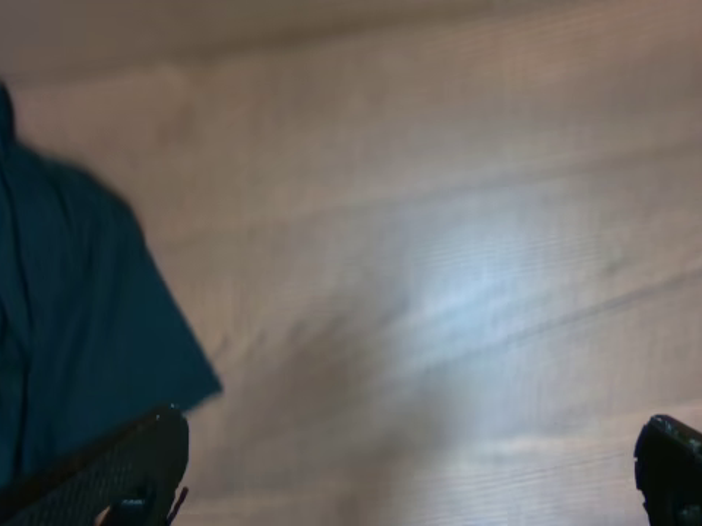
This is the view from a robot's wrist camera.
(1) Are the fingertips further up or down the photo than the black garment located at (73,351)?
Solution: down
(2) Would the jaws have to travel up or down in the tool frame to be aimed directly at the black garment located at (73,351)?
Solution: down
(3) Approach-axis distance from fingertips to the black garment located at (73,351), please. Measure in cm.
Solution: 22.9 cm
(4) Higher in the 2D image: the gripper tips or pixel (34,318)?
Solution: pixel (34,318)
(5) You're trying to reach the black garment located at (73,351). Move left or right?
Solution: left
